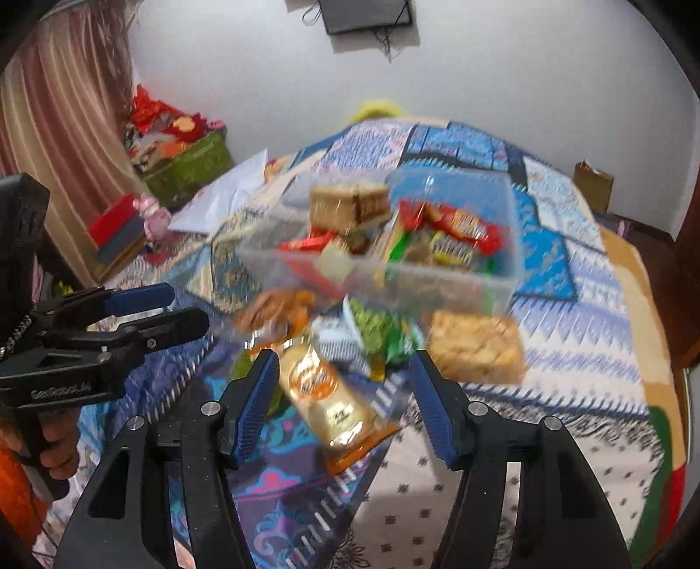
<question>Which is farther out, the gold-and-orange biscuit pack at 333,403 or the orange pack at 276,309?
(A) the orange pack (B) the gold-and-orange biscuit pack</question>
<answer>A</answer>
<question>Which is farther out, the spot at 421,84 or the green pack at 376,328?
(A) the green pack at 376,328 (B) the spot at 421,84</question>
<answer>B</answer>
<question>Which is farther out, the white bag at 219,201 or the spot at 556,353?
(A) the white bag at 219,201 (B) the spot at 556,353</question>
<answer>A</answer>
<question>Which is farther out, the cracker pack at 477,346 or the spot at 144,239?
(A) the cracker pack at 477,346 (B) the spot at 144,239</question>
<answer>B</answer>
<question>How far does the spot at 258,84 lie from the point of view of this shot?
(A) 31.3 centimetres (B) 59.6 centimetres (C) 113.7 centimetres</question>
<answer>C</answer>
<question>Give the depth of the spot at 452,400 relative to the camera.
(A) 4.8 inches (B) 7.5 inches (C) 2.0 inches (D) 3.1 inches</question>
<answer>D</answer>
